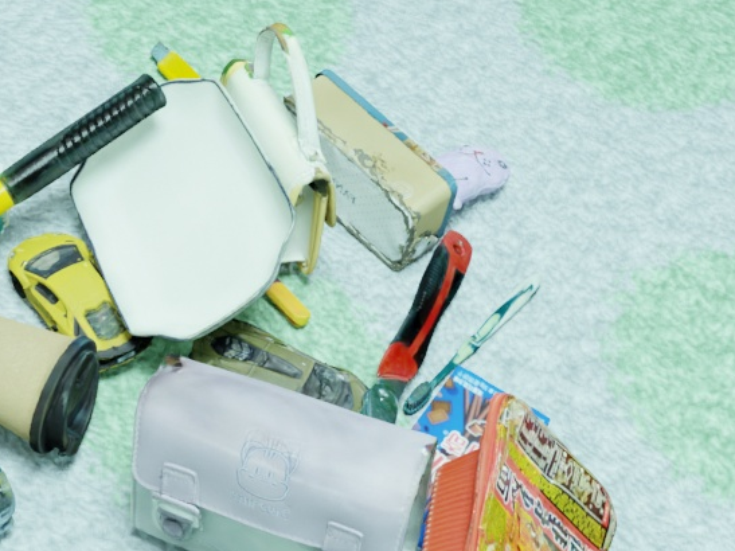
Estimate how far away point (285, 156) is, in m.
0.971
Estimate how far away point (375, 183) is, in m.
1.030
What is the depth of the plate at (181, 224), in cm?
98.5
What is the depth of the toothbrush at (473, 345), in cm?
101.3
